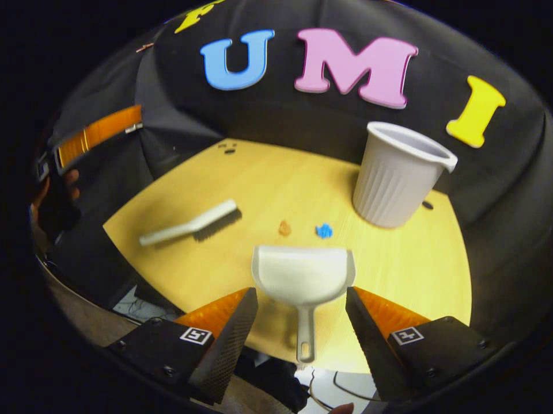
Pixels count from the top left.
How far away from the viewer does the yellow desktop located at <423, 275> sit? 11.7 in
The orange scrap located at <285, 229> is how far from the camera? 16.8 in
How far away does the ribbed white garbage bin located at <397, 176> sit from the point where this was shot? 12.3 in
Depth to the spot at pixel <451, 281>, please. 10.3 in
